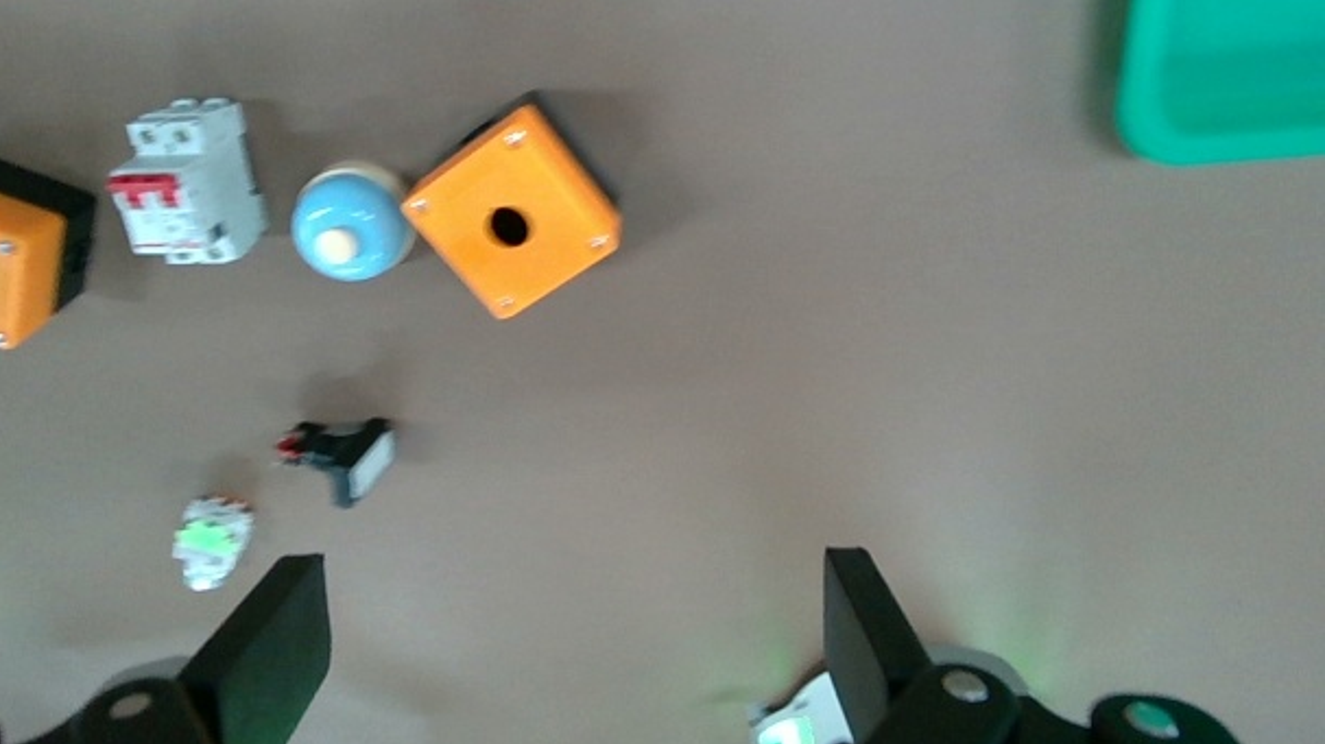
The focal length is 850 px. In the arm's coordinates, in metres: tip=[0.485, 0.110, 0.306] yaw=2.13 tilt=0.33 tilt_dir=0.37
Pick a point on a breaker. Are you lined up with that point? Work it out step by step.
Breaker: pixel (186, 195)
Spot straight below the gripper: (641, 120)
Error right in the image ≈ -0.213 m
Error up in the image ≈ -0.016 m
Image right, in the arm's axes = (cos(yaw), sin(yaw)) = (cos(2.13), sin(2.13)) = (-0.531, 0.848)
Image up, in the arm's axes = (-sin(yaw), cos(yaw)) = (-0.848, -0.531)
Move = error right × image right + error up × image up = -0.213 × (-0.531, 0.848) + (-0.016) × (-0.848, -0.531) = (0.127, -0.172) m
Target = tip + move = (0.485, 0.110) + (0.127, -0.172) = (0.612, -0.062) m
Distance to move = √(0.127² + (-0.172)²) = 0.214 m
Lined up (within 0.02 m)? 0.214 ≥ 0.02, so no
